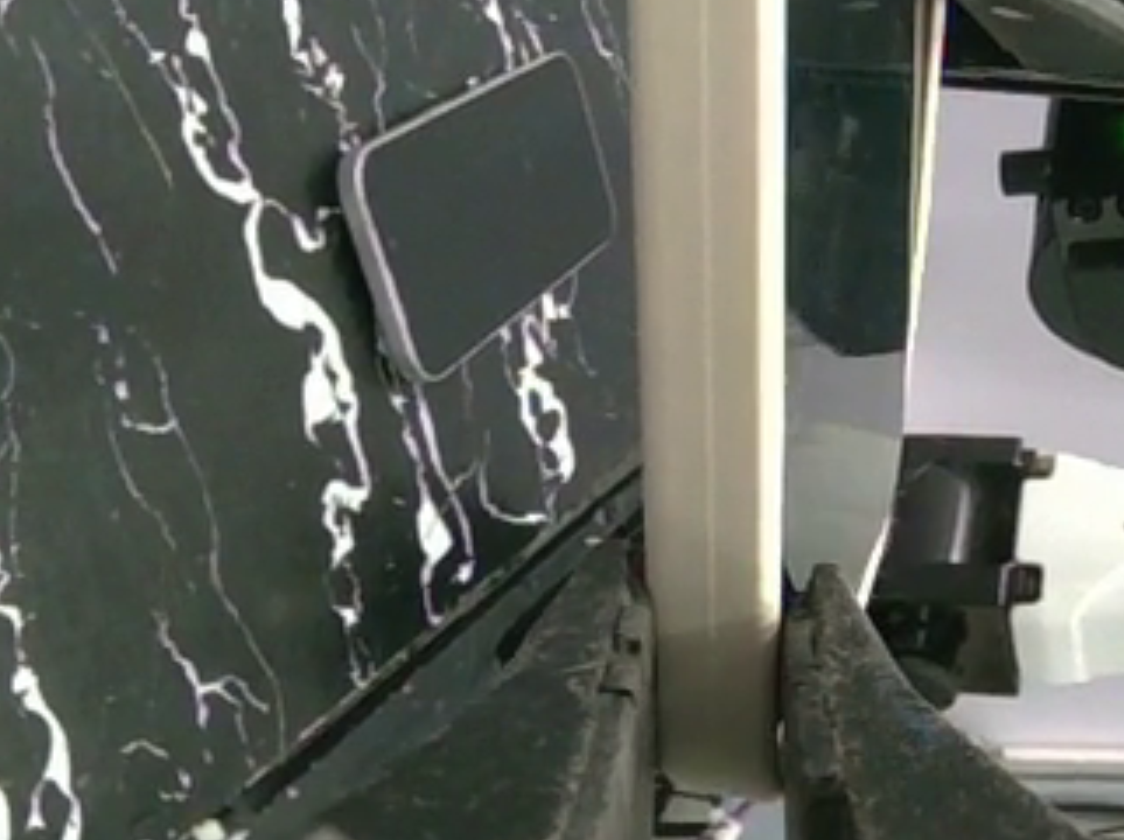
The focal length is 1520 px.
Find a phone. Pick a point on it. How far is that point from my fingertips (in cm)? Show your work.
Where the fingertips would meet: at (715, 588), depth ≈ 14.9 cm
Phone: at (484, 215), depth ≈ 48.5 cm
Forward = object depth - fingertip depth = 48.5 - 14.9 = 33.6 cm
Right of the fingertips ≈ -7.9 cm
Down from the fingertips ≈ -7.9 cm
Straight-line distance = √(forward² + right² + down²) = √(33.6² + (-7.9)² + (-7.9)²) = 35.4 cm
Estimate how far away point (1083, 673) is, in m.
0.484
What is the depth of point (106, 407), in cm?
34.4
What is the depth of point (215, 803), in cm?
36.5
